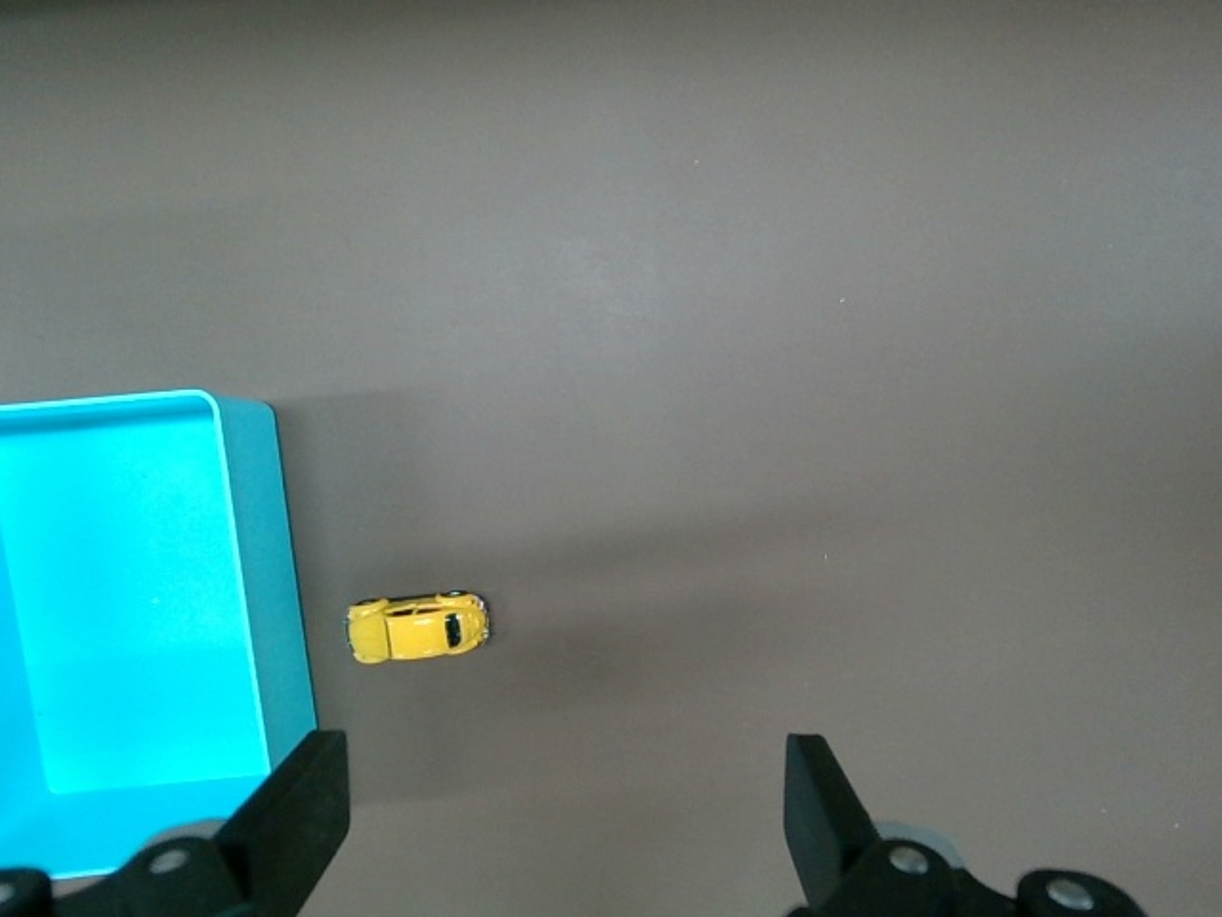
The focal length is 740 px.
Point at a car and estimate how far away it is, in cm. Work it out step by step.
Pixel: (447, 621)
Edge pixels: (349, 633), (487, 619)
Apparent size = sqrt((487 - 349)^2 + (633 - 619)^2) = 139 px
Real size: about 9.5 cm
Depth = focal length * real size / apparent size = 740 * 9.5 / 139 = 50.6 cm
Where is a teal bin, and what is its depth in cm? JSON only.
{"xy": [155, 673], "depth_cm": 55.4}
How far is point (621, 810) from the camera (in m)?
0.579
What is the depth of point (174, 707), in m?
0.558
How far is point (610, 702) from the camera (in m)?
0.568
